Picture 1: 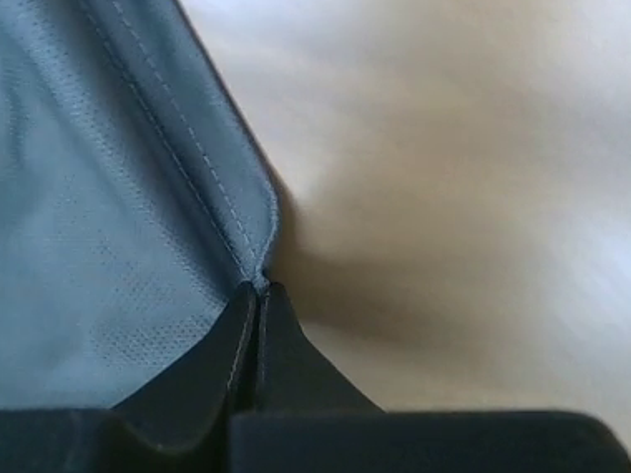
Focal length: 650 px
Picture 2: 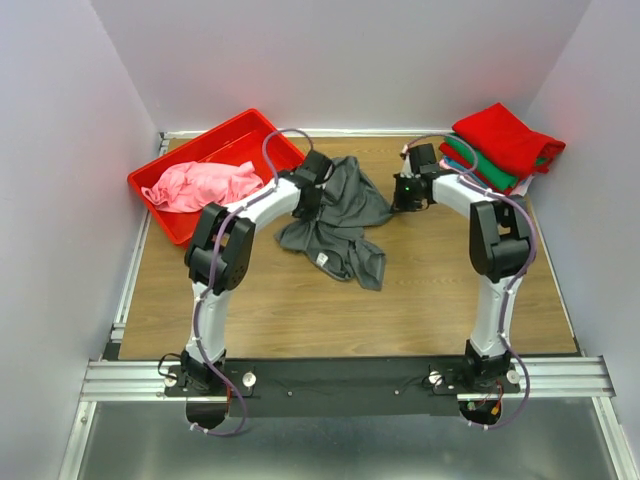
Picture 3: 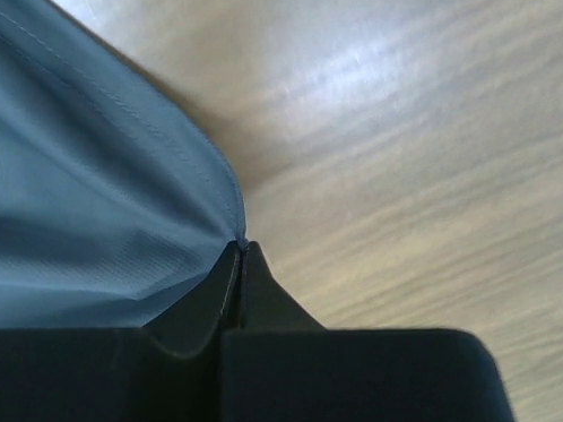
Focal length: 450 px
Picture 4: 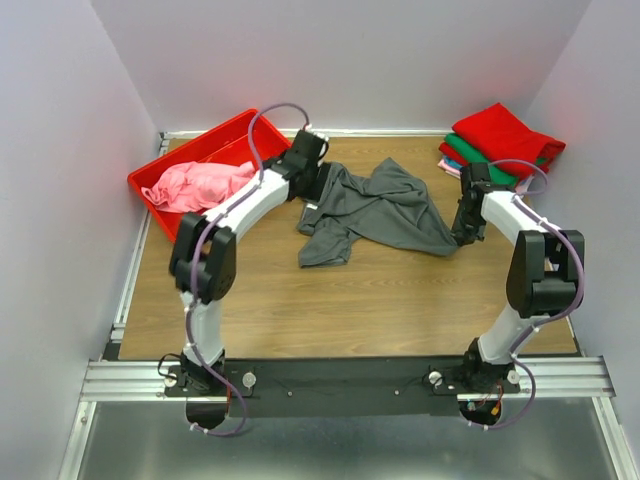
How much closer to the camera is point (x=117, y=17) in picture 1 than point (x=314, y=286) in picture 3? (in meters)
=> 0.069
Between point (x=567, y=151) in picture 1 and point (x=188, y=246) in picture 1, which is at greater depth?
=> point (x=188, y=246) in picture 1
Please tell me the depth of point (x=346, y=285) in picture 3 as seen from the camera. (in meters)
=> 0.207
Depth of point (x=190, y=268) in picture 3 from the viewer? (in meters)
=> 0.181
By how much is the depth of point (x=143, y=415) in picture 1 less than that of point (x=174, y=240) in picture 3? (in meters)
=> 0.098
